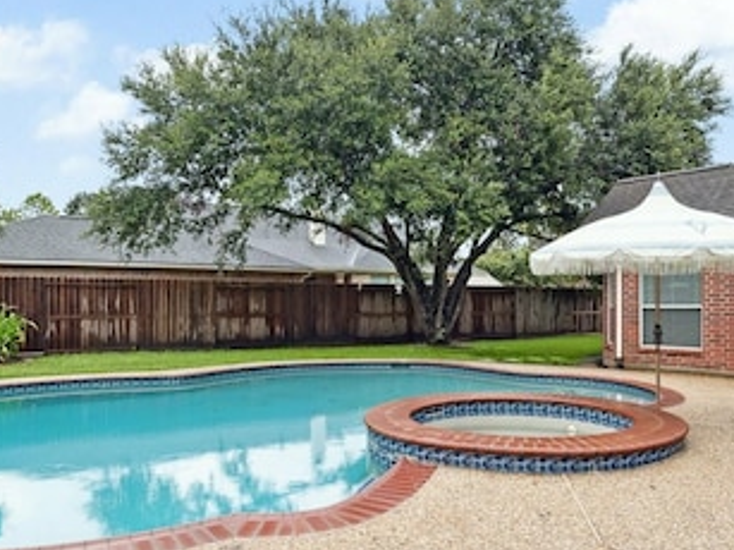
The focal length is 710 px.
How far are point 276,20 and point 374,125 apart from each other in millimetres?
3705

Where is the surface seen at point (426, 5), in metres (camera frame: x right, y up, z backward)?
(1.50, 6.55, -17.60)

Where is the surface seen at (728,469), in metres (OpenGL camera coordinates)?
(2.83, -1.52, -5.34)

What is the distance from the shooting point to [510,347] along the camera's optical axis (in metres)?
18.2

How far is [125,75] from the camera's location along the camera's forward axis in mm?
16976

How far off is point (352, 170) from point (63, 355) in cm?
763

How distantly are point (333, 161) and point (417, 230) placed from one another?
331 centimetres

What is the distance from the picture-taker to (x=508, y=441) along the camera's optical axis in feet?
18.5

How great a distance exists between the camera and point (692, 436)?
6604 mm

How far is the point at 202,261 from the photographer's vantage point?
22.1 m

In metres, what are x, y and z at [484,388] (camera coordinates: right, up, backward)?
(1.99, -1.92, -11.79)

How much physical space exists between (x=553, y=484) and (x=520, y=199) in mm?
12952

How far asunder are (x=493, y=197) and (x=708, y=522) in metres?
11.7

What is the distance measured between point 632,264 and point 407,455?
2.74m

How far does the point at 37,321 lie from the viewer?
1630 centimetres

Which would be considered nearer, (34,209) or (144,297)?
(144,297)

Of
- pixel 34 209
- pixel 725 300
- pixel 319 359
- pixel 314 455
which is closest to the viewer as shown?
pixel 314 455

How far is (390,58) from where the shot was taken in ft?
52.2

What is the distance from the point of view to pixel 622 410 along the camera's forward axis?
7.11 meters

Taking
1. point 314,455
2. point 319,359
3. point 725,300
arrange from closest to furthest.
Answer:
point 314,455
point 725,300
point 319,359

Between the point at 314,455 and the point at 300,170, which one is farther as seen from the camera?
the point at 300,170

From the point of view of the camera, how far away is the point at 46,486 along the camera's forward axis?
259 inches

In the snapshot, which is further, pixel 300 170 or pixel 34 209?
pixel 34 209
